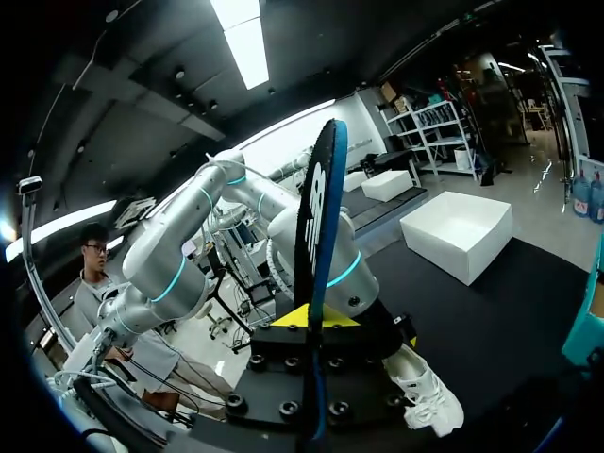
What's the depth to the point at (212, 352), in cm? roughly 190.9 cm
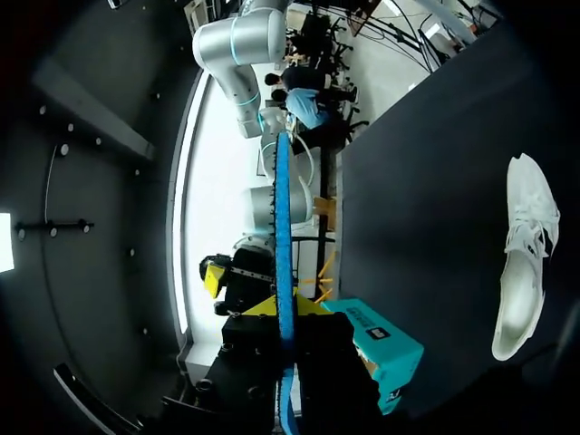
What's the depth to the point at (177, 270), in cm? roughly 264.8 cm
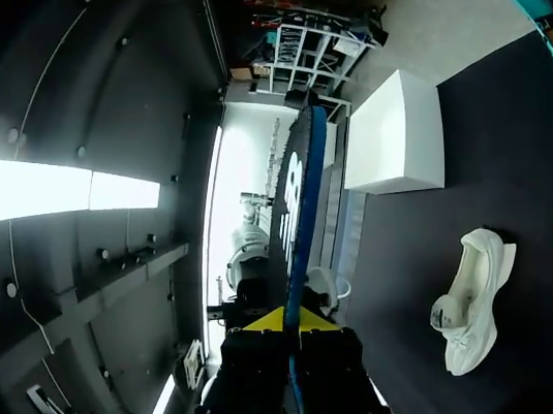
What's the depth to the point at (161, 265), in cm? roughly 341.4 cm
